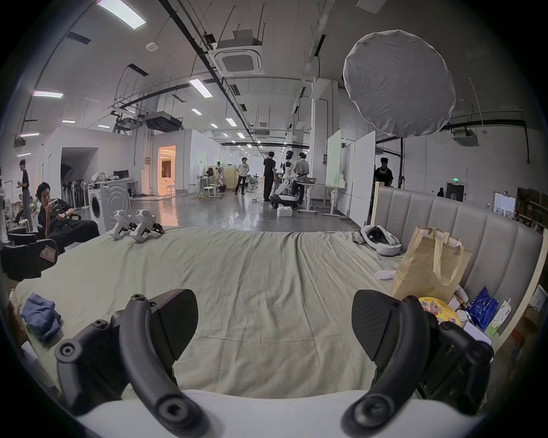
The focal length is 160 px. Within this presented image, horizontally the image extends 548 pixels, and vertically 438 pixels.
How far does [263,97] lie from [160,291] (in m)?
7.824

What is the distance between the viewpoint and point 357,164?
3009 mm

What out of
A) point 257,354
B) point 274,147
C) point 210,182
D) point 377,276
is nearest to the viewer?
point 257,354

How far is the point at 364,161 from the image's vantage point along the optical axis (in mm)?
2653

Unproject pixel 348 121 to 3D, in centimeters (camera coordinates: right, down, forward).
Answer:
(320.1, -423.7, 574.6)

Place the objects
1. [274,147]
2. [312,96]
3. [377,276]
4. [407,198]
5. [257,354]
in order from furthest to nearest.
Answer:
[274,147] > [312,96] > [407,198] > [377,276] > [257,354]

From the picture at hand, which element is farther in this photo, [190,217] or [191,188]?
[191,188]

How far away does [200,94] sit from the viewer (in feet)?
16.347

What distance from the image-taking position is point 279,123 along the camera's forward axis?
693.6 centimetres

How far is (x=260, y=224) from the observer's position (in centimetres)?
304.8

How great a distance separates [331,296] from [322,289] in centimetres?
4.3

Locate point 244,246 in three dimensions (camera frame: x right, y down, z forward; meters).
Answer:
(-0.150, 0.138, 0.801)

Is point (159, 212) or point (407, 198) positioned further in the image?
point (159, 212)

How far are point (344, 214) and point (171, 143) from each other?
754.5cm

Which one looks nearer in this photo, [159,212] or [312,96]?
[159,212]

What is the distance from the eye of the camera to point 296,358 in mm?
257

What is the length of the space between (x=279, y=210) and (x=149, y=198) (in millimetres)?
5416

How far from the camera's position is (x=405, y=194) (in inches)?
28.93

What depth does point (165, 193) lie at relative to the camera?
622.2cm

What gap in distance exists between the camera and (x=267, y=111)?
6.580m

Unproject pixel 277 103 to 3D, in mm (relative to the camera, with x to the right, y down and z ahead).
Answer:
(143, -5201, 6066)

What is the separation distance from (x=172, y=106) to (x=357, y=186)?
25.009ft

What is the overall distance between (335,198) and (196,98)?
6871 millimetres
